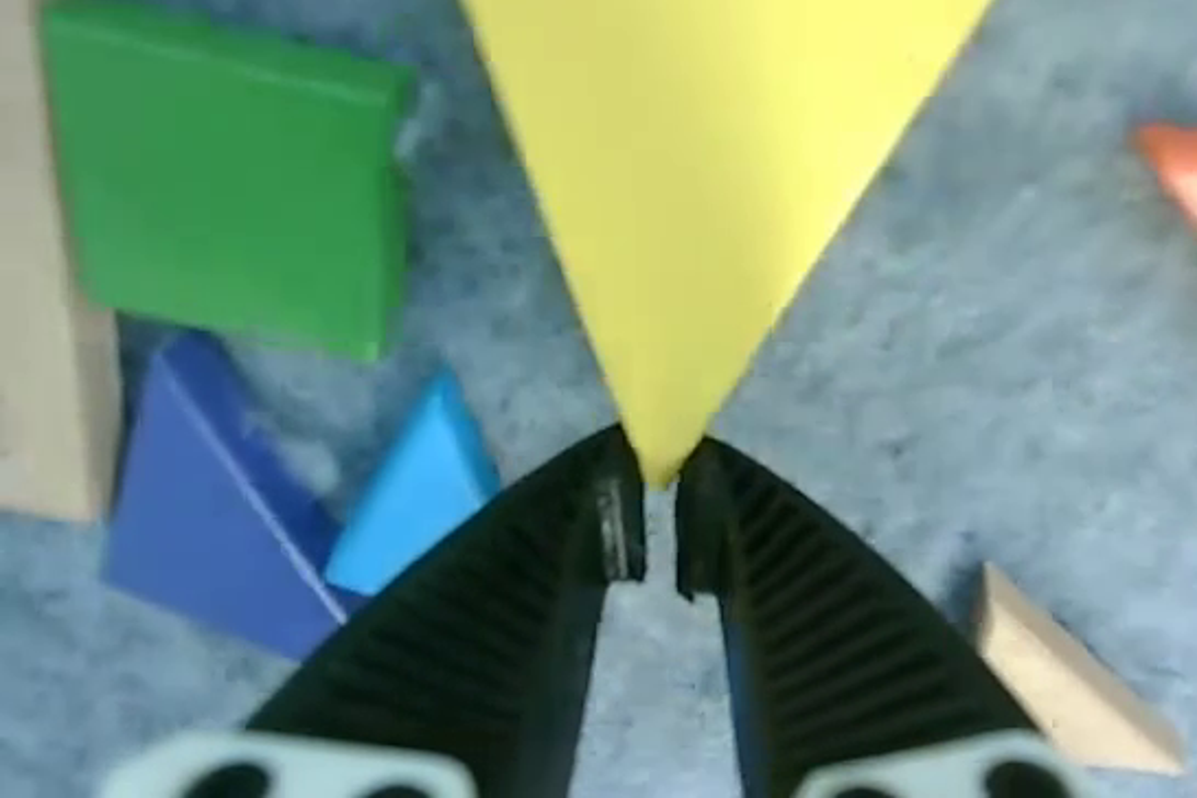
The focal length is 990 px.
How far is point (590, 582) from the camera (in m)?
0.103
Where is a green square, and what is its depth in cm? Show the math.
Position in the image: (231, 178)
Opposite edges: (58, 145), (401, 207)
Apparent span = sqrt((401 - 58)^2 + (207 - 145)^2) = 349 px
True span: about 3.6 cm
Depth = focal length * true span / apparent span = 990 * 3.6 / 349 = 10.2 cm
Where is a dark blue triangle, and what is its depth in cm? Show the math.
Position in the image: (222, 540)
Opposite edges: (127, 450), (336, 529)
Apparent span = sqrt((336 - 127)^2 + (529 - 450)^2) = 223 px
True span: about 2.9 cm
Depth = focal length * true span / apparent span = 990 * 2.9 / 223 = 12.9 cm
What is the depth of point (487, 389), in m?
0.131
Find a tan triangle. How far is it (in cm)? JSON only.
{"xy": [1092, 720], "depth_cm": 14.4}
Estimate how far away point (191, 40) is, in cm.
10.0
